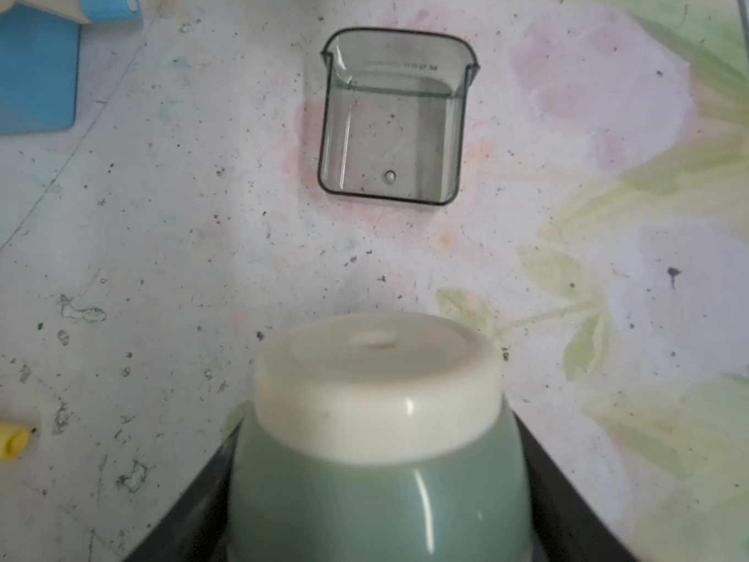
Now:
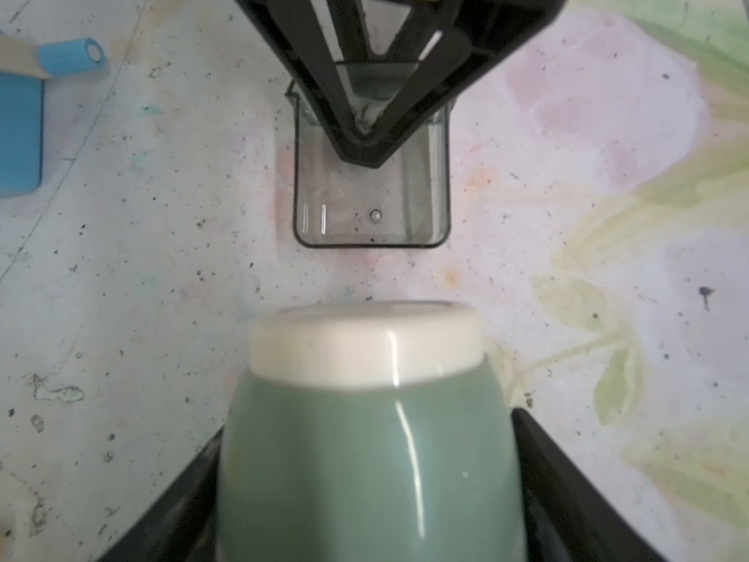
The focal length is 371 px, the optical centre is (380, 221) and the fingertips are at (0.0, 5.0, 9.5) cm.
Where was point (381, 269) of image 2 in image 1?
[382, 227]
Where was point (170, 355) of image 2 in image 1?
[185, 287]
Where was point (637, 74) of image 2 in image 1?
[633, 68]
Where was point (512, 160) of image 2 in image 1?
[510, 138]
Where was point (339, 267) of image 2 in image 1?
[344, 222]
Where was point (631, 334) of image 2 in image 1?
[602, 304]
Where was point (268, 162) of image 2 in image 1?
[285, 120]
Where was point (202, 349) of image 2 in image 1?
[215, 284]
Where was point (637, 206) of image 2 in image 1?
[620, 190]
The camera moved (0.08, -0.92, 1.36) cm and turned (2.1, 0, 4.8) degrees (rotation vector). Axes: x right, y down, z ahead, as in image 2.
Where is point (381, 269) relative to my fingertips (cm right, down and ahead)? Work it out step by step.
In image 1: (382, 227)
Lens distortion: small, but non-square pixels can throw off triangulation
Depth by eye ≈ 14.1 cm
Right of the camera = (x - centre x) · depth / focal length = (381 - 380) · 14.1 / 371 = 0.0 cm
Down from the camera = (y - centre y) · depth / focal length = (269 - 221) · 14.1 / 371 = 1.8 cm
Offset = (right, down, depth) - fingertips = (0.0, 1.8, 14.1) - (0.0, 5.0, 9.5) = (0.0, -3.2, 4.6) cm
Between the fingers? no
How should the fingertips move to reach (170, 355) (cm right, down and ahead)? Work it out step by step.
In image 1: (185, 287)
Lens distortion: small, but non-square pixels can throw off triangulation
Depth by eye ≈ 14.1 cm
Right of the camera ≈ -8.0 cm
Down from the camera ≈ 4.8 cm
Offset = (right, down, depth) - fingertips = (-8.0, 4.8, 14.1) - (0.0, 5.0, 9.5) = (-8.0, -0.2, 4.6) cm
Between the fingers? no
